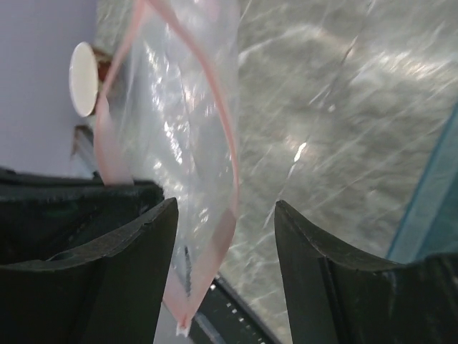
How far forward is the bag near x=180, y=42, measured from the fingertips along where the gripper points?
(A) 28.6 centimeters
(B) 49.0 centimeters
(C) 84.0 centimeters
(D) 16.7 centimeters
(A) 28.6 centimeters
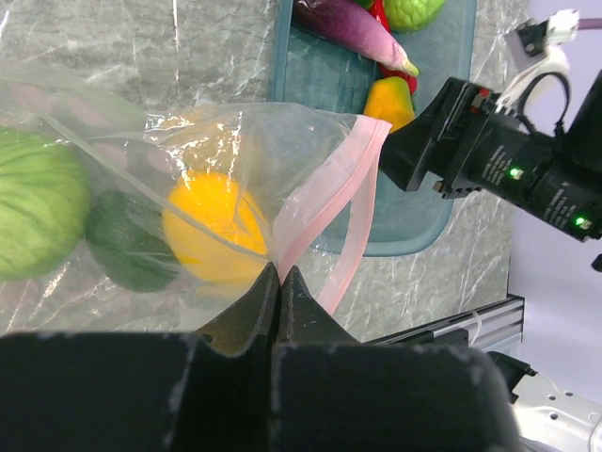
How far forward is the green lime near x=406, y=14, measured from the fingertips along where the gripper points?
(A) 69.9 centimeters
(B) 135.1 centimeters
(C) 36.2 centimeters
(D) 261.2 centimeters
(C) 36.2 centimeters
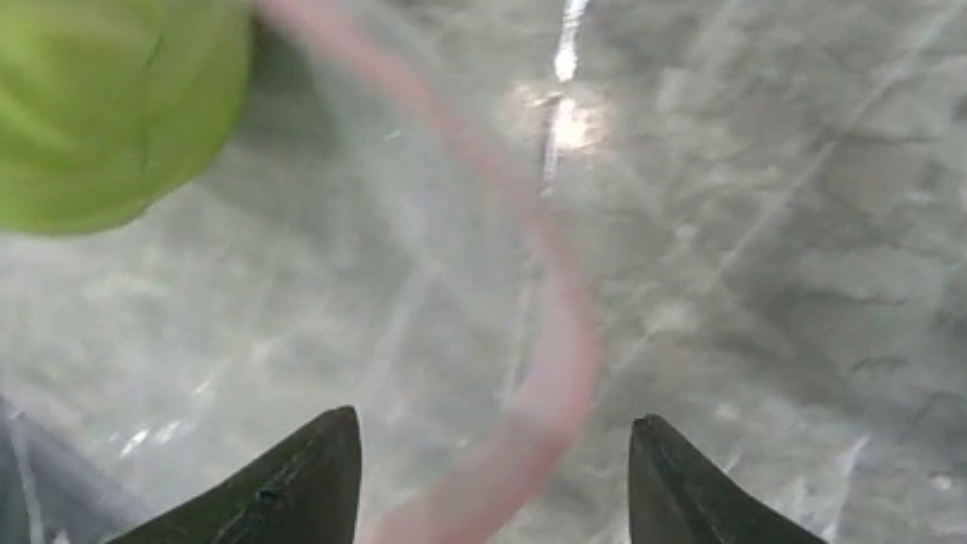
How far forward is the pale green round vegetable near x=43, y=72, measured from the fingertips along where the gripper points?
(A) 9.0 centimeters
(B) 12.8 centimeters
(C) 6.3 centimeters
(C) 6.3 centimeters
